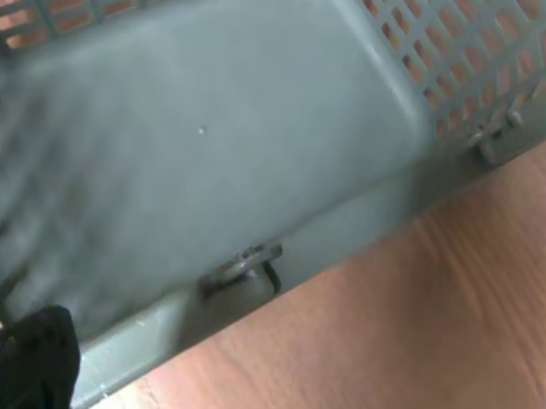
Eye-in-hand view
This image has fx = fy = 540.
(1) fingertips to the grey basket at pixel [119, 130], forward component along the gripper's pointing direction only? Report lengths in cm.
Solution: 32.5cm.
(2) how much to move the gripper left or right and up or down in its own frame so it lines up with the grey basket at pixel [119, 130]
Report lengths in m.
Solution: Go 0.166m to the left and 0.107m down.
